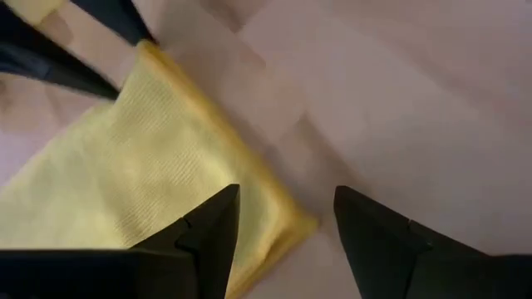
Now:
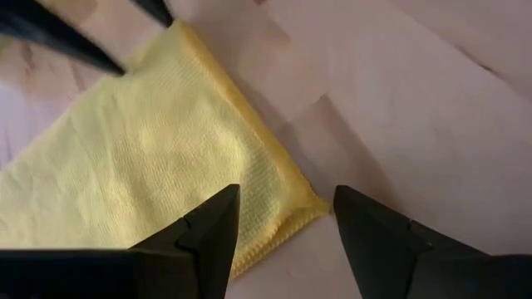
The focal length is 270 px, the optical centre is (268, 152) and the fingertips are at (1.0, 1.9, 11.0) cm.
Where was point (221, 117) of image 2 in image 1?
[206, 143]
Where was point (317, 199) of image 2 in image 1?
[304, 217]
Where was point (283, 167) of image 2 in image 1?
[269, 189]
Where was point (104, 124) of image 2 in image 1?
[87, 157]
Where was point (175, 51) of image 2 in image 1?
[154, 80]
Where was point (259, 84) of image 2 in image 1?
[241, 108]
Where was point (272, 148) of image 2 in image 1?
[257, 171]
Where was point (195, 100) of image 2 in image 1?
[179, 127]
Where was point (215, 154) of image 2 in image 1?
[202, 181]
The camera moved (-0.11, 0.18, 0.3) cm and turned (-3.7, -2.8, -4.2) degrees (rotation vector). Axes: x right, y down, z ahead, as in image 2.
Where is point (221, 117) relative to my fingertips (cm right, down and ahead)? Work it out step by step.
In image 1: (206, 143)
Lens distortion: small
Without the rotation = (206, 143) rotated by (3.7, 2.8, 4.2) degrees = (221, 122)
Disparity in y = 122 - 117 = 5 px, too small to triangulate
Depth by eye ≈ 13.5 cm
Right of the camera = (x - centre x) · depth / focal length = (221 - 268) · 13.5 / 270 = -2.4 cm
Down from the camera = (y - centre y) · depth / focal length = (117 - 152) · 13.5 / 270 = -1.8 cm
From the fingertips = (right, down, depth) - fingertips = (-2.4, -1.8, 13.5) - (1.0, 1.9, 11.0) = (-3.4, -3.7, 2.5) cm
Between the fingers? no
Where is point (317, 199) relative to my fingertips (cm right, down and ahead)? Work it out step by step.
In image 1: (304, 217)
Lens distortion: small
Without the rotation = (304, 217) rotated by (3.7, 2.8, 4.2) degrees = (313, 202)
Disparity in x = 313 - 317 = -4 px, too small to triangulate
Depth by eye ≈ 11.0 cm
Right of the camera = (x - centre x) · depth / focal length = (317 - 268) · 11.0 / 270 = 2.0 cm
Down from the camera = (y - centre y) · depth / focal length = (199 - 152) · 11.0 / 270 = 1.9 cm
From the fingertips = (right, down, depth) - fingertips = (2.0, 1.9, 11.0) - (1.0, 1.9, 11.0) = (1.0, 0.0, 0.0) cm
Between the fingers? yes
